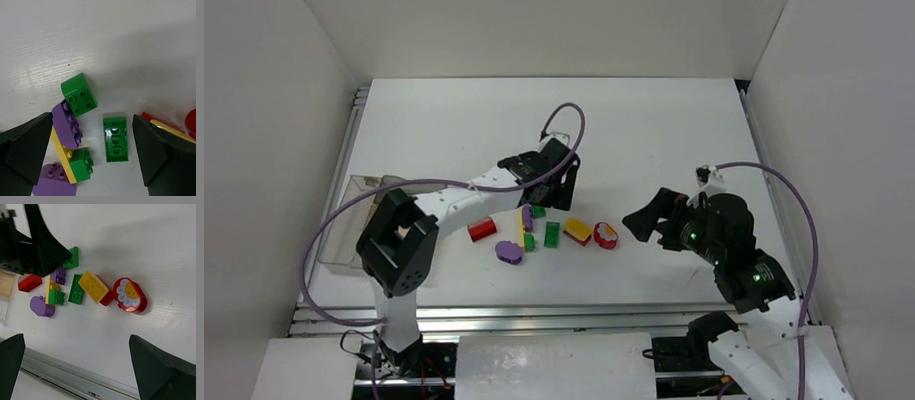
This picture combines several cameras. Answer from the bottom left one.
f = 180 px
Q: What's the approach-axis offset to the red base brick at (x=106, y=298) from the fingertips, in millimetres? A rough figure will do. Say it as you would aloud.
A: One hundred fifty-nine millimetres.
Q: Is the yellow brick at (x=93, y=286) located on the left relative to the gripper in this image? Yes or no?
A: No.
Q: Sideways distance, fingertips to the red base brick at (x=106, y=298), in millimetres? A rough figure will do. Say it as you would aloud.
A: Forty-seven millimetres to the right.
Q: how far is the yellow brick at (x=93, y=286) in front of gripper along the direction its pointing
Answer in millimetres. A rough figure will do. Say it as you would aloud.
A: One hundred eighty millimetres.
